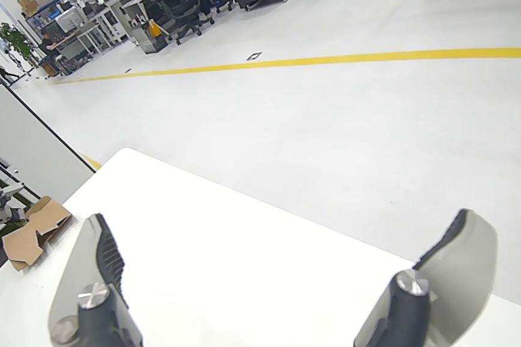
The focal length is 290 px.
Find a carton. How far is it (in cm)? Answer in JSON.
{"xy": [35, 232], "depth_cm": 60.2}
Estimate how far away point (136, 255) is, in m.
0.479
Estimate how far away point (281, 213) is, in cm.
40.5
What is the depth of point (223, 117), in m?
1.914
